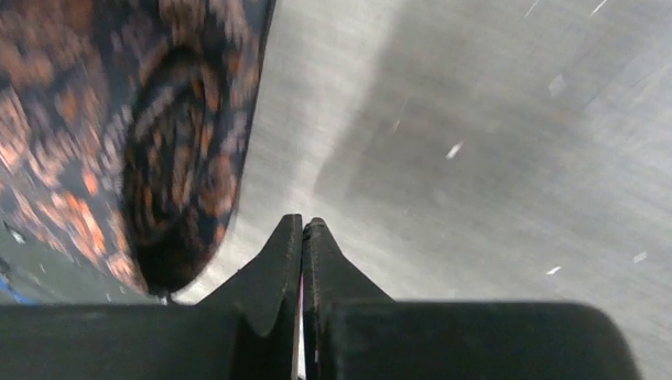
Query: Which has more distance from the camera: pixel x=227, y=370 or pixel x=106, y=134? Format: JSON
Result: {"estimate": "pixel x=106, y=134"}
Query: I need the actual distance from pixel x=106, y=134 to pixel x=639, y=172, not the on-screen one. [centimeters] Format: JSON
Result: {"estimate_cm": 14.1}
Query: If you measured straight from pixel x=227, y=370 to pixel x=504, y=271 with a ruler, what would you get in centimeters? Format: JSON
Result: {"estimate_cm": 13.7}
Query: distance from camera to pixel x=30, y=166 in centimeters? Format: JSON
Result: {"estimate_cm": 12.7}
